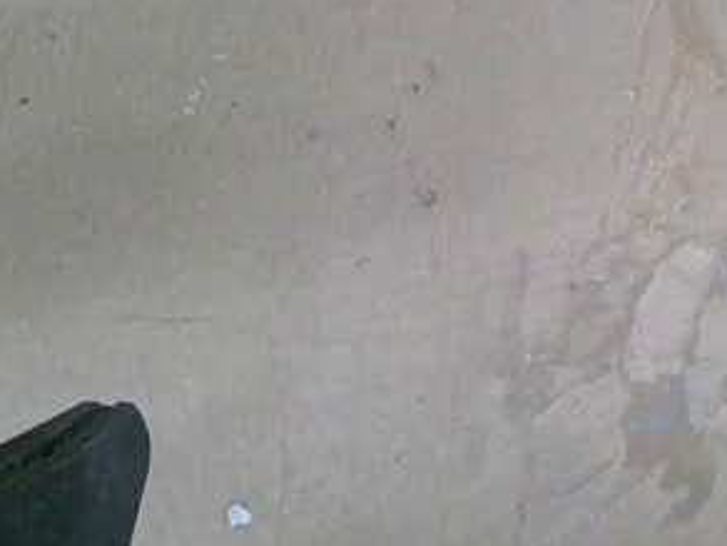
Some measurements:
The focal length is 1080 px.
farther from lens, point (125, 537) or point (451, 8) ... Point (451, 8)
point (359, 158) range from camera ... 24.6 cm
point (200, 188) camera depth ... 23.1 cm
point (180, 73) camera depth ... 22.6 cm
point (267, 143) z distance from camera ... 23.6 cm
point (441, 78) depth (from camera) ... 25.3 cm
